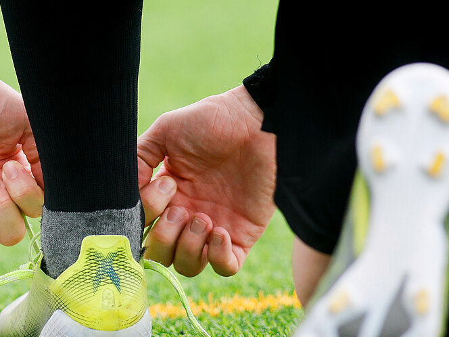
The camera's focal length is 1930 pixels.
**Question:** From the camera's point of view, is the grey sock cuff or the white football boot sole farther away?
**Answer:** The grey sock cuff

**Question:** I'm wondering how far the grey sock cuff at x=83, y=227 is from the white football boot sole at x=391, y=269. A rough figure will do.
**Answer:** 0.4 m

